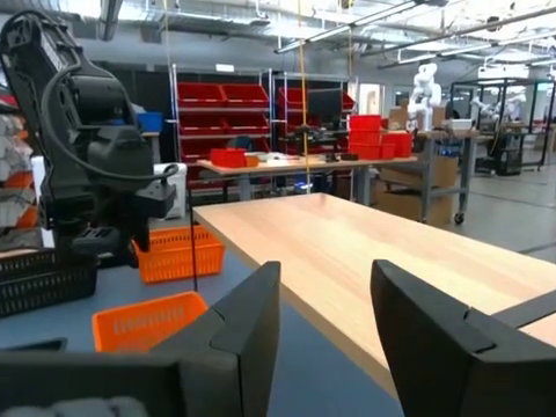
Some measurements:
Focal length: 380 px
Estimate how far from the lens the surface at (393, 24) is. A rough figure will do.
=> 4.5 m.
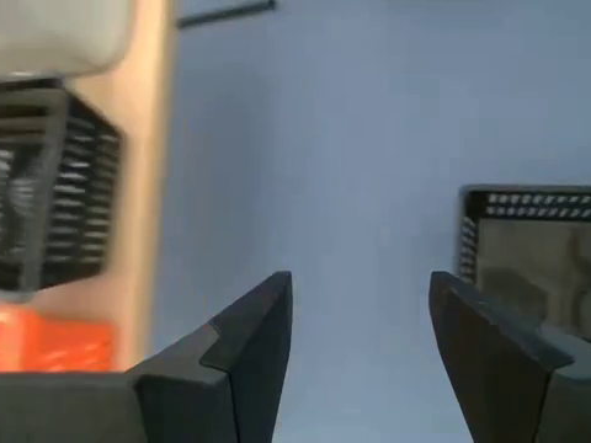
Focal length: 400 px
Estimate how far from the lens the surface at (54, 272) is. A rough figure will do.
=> 0.2 m.
